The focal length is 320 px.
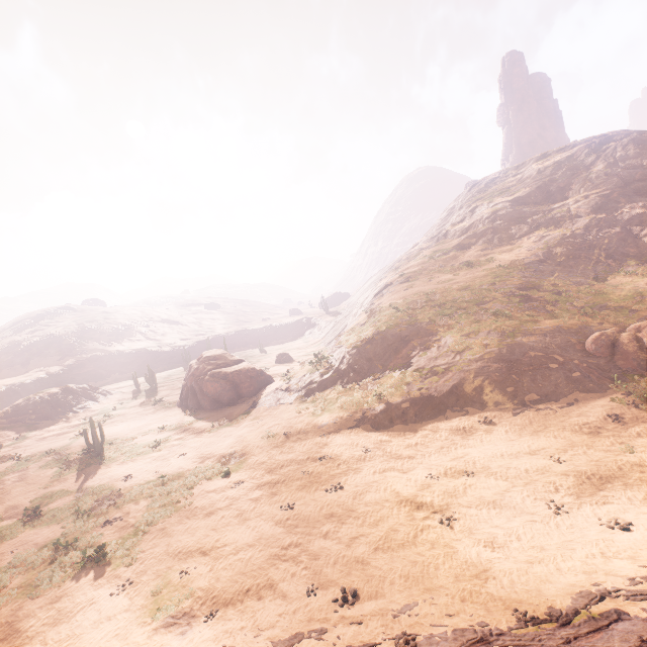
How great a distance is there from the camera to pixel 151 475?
63.2ft

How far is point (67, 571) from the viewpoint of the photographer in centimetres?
1255

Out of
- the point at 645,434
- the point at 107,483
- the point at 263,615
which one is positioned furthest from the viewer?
the point at 107,483

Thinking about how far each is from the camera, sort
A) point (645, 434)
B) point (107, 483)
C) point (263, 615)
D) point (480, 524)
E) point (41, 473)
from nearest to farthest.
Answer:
point (263, 615) → point (480, 524) → point (645, 434) → point (107, 483) → point (41, 473)

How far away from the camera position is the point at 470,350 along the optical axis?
70.3ft

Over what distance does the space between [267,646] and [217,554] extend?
16.0 feet

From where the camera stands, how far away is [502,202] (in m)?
46.8

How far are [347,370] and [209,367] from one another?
15.4 metres

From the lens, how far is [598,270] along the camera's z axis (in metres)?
29.9

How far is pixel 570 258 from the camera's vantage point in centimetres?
3231

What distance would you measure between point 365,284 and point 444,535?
212ft

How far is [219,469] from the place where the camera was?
59.4ft

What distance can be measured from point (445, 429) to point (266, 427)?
11555 mm

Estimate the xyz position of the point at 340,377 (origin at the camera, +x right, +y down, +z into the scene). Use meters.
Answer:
(1.27, 4.11, 24.61)

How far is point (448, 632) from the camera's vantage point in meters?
7.13

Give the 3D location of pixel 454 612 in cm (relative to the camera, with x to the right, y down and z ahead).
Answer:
(315, 695, 779)

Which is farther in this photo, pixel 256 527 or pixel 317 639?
pixel 256 527

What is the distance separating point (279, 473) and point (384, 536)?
6900 mm

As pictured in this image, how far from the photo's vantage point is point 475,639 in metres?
6.77

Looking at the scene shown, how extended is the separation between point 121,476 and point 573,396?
86.5 feet

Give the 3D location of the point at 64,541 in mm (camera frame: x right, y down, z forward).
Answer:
(-11566, 9717, 14430)

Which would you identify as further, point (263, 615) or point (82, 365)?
point (82, 365)

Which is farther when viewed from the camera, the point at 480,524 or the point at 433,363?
the point at 433,363
